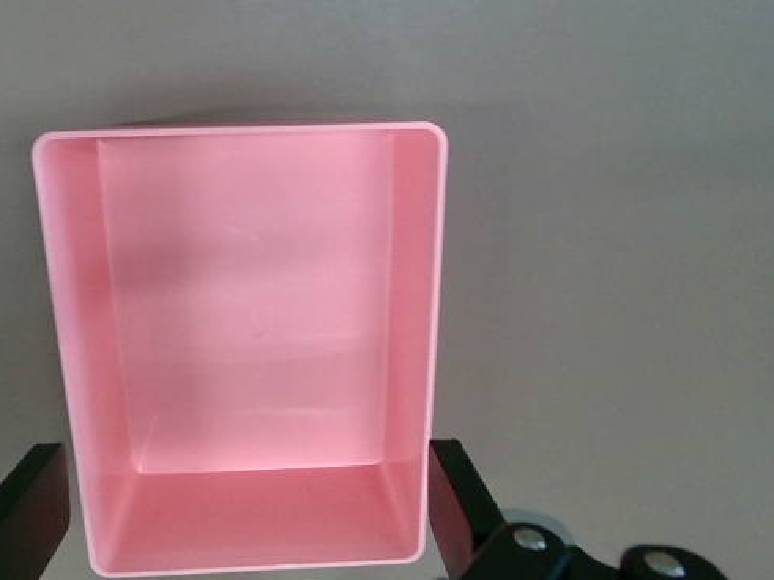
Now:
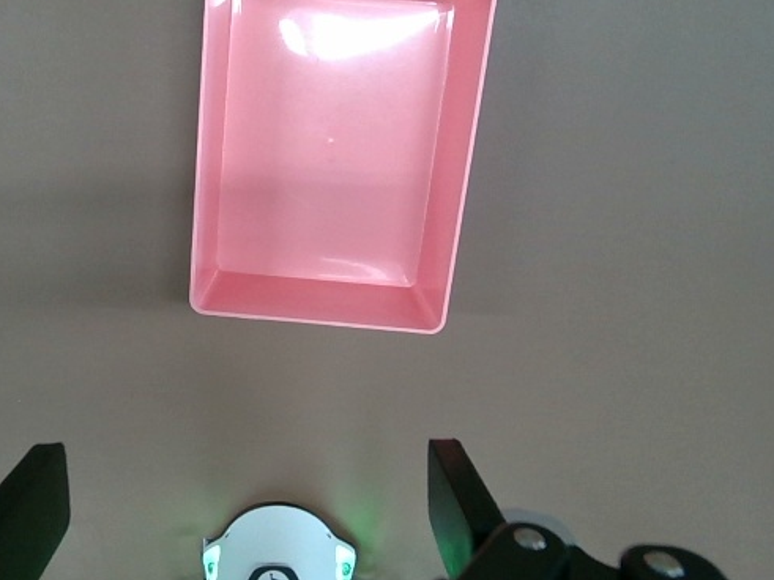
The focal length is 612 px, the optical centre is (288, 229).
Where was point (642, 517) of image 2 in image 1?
out of view
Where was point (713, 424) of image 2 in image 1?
[753, 565]
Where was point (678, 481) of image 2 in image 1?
out of view
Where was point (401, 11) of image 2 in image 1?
[325, 147]
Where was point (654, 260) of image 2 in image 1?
[670, 398]
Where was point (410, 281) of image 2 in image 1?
[377, 458]
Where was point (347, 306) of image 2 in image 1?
[299, 526]
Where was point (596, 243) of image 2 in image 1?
[599, 388]
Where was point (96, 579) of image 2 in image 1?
out of view
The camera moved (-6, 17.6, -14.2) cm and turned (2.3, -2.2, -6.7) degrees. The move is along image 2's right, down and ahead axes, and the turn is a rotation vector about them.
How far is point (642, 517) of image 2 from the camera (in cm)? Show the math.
Match in image 1: out of view, so can't triangulate
Depth by eye ≈ 73.6 cm
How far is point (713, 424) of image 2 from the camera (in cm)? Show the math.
Match in image 1: (753, 565)
Lens distortion: small
Corrected for the turn = (753, 565) rotated by (-2.3, 2.2, 6.7) degrees = (757, 665)
Parallax in y = 665 − 424 = 241 px
Pixels from centre = 665 − 229 = 436 px
Depth = (focal length × move down − pixels from centre × move ahead) / parallax = (612 × 17.6 − 436 × (-14.2)) / 241 = (10771.2 − (-6191.2)) / 241 = 16962.4 / 241 = 70.4 cm
